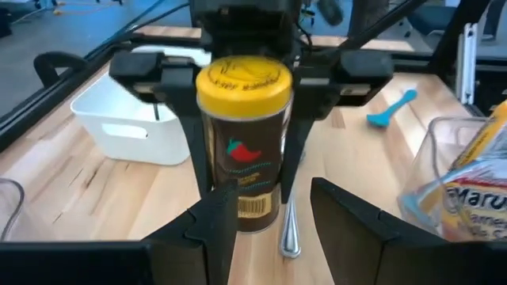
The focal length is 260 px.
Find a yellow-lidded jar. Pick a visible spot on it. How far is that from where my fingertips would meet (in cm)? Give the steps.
Where the fingertips would meet: pixel (279, 189), depth ≈ 11.0 cm
Yellow-lidded jar: pixel (243, 83), depth ≈ 12.0 cm
Ahead = object depth - fingertip depth = 12.0 - 11.0 = 1.0 cm
Right of the fingertips ≈ -1.6 cm
Down from the fingertips ≈ -4.8 cm
Distance = √(ahead² + right² + down²) = √(1.0² + (-1.6)² + (-4.8)²) = 5.2 cm
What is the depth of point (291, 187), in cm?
16.4
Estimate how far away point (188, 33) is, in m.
0.689
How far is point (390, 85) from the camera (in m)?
0.516
